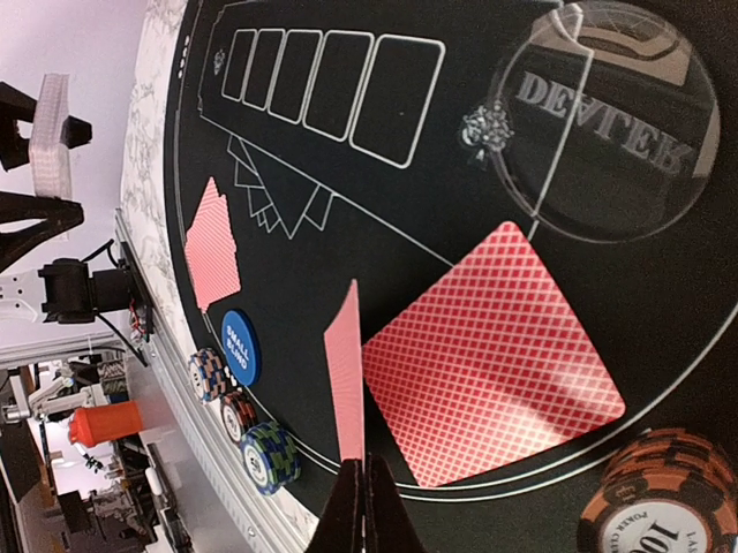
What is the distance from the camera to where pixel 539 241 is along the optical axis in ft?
0.326

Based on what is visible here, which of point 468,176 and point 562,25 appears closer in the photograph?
point 562,25

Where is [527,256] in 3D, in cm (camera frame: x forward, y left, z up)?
(10.2, -4.6, 0.5)

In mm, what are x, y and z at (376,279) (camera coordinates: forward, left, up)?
(148, -6, -2)

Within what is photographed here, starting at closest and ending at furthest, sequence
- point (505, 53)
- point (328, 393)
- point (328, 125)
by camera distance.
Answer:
point (505, 53) → point (328, 125) → point (328, 393)

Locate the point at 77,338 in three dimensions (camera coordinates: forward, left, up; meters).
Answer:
(0.687, 0.594, -0.137)

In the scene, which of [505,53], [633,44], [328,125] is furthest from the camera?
[328,125]

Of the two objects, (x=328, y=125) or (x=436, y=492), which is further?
(x=328, y=125)

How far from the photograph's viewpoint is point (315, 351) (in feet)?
0.600

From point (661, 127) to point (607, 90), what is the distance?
0.056 ft

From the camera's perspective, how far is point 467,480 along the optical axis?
123mm

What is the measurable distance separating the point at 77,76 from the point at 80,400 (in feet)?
3.754

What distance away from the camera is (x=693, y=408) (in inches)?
2.72

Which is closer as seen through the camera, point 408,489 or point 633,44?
point 633,44

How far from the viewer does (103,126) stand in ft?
1.849

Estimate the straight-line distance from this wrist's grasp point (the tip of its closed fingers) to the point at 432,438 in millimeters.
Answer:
48

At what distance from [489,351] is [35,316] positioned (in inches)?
20.99

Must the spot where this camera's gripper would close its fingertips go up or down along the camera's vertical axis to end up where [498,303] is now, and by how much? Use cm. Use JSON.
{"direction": "up", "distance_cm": 4.3}

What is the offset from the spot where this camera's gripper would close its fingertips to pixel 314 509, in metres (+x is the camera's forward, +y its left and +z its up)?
(0.112, 0.028, -0.088)

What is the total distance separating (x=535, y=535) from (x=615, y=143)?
121 millimetres

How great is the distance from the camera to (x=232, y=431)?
257mm

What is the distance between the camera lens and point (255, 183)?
210 millimetres

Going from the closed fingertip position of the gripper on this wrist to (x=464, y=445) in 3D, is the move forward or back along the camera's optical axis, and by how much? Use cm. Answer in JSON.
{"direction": "forward", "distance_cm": 3.0}

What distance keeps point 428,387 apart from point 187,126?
28.5 cm

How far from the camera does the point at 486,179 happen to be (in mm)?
110

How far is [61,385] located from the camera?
3.555 feet

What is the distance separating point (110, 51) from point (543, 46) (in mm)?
689
